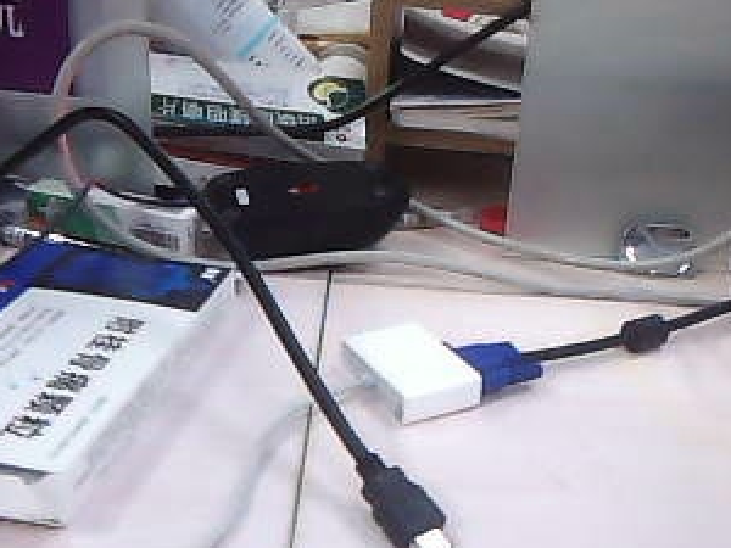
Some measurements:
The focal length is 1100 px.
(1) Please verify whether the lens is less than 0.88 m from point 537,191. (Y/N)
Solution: Y
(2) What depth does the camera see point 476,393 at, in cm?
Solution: 46.8 cm
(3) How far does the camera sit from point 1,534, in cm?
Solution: 37.8 cm
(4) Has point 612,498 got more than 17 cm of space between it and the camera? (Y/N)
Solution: Y
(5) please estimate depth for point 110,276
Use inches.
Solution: 20.5 in
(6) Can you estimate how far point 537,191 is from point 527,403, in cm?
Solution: 17.5 cm
